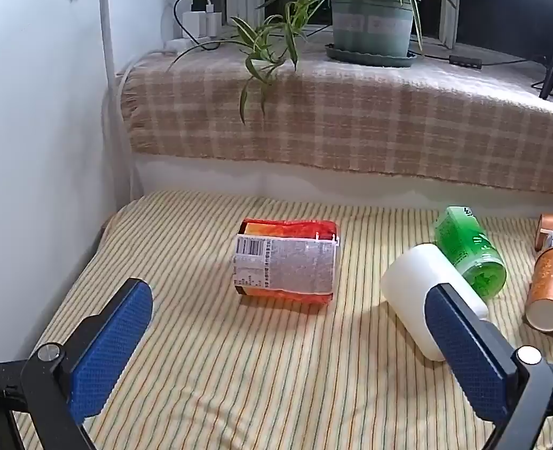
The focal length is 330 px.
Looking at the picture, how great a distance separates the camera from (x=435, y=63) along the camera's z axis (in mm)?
489

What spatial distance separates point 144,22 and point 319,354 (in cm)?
56.3

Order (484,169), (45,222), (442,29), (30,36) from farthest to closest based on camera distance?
(442,29) → (484,169) → (45,222) → (30,36)

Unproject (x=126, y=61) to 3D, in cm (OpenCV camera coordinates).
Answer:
(-24.5, -25.6, 44.1)

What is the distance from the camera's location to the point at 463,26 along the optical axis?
85.1 centimetres

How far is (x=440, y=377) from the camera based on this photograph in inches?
9.96

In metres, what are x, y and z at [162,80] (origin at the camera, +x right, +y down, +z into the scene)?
(-0.163, -0.200, 0.412)

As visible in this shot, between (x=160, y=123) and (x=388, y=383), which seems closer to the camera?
(x=388, y=383)

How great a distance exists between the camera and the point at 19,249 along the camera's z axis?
307 mm

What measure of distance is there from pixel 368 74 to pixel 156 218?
0.35 metres

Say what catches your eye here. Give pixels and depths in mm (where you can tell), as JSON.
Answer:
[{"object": "red-orange labelled cup", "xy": [287, 262], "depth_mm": 296}, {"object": "plaid-covered window ledge", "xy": [386, 120]}, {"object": "green cup", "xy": [471, 251], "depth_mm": 299}, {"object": "white cup", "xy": [420, 292]}, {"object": "potted plant", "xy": [372, 21], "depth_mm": 393}]

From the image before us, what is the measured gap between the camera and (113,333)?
80 mm

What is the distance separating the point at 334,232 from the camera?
307mm

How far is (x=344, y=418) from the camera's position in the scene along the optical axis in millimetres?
233

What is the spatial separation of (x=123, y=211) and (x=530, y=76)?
93.1 centimetres

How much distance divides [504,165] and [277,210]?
0.34 meters

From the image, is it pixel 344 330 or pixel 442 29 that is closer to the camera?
pixel 344 330

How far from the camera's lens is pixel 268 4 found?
3.083 feet
